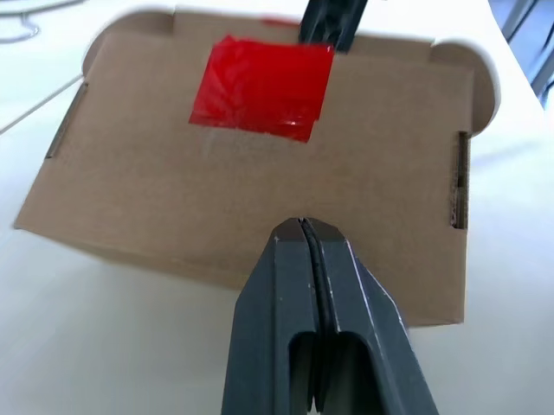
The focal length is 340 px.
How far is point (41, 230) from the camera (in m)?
0.104
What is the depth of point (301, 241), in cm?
7.4
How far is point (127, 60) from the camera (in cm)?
13.1
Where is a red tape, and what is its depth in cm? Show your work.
Pixel: (261, 86)
Edge pixels: (204, 75), (324, 95)
Span in the image = √((324 - 204)² + (95 - 75)²) = 122 px
Physical span ≈ 4.3 cm
Depth = focal length × physical span / span in the image = 340 × 4.3 / 122 = 12.0 cm
